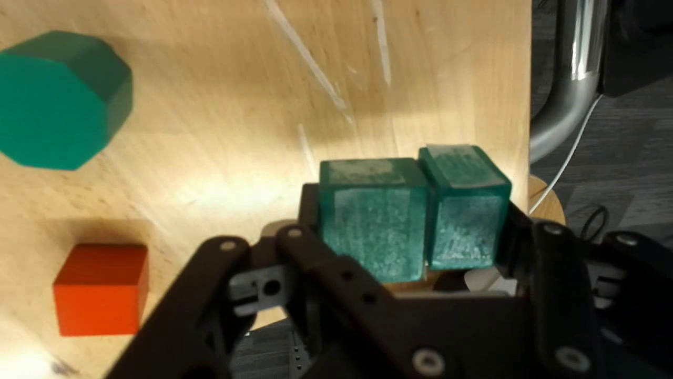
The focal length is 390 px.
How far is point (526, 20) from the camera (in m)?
0.203
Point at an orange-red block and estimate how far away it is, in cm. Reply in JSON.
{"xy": [101, 279], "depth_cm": 18.1}
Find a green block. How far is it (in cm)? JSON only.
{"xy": [372, 190], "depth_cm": 13.2}
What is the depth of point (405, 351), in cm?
6.9
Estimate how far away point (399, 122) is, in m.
0.207
